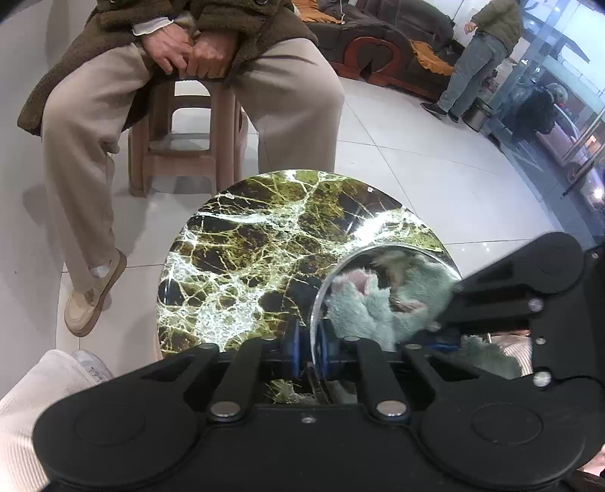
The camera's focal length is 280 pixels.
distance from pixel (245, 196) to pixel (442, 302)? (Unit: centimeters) 18.7 cm
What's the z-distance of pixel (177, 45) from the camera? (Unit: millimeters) 377 mm
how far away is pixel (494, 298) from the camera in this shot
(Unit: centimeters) 14.2 cm
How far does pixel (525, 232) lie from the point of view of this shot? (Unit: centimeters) 140.3 cm
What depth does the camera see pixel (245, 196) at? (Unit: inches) 9.8 in
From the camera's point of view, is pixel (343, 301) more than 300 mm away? no
